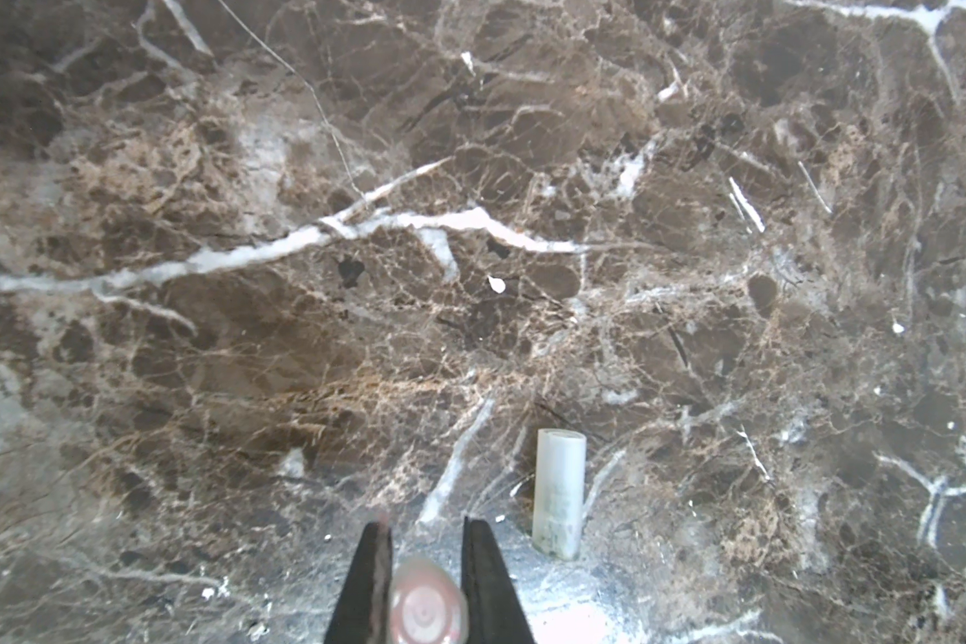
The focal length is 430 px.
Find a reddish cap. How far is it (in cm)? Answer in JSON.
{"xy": [425, 618], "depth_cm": 6.7}
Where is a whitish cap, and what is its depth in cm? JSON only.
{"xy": [557, 492], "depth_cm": 14.1}
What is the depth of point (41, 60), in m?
0.115
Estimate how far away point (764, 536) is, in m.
0.176
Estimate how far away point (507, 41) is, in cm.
15.3
